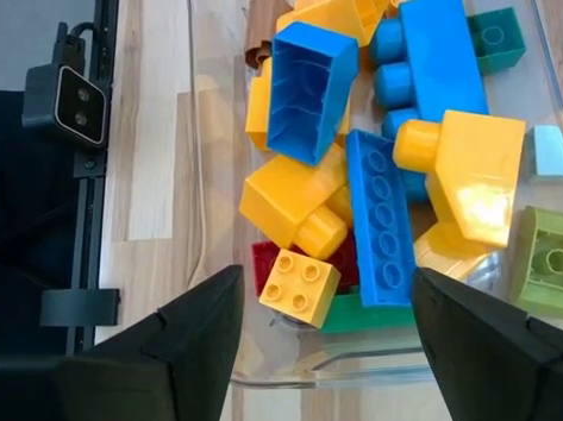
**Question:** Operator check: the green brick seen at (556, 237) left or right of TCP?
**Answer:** right

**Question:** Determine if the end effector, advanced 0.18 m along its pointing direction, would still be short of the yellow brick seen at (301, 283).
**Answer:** No

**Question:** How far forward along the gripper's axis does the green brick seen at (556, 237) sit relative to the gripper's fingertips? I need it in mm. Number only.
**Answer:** 102

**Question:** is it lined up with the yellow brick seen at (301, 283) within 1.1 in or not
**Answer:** No

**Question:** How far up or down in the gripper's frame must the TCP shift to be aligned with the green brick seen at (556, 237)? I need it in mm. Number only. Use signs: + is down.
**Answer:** 30

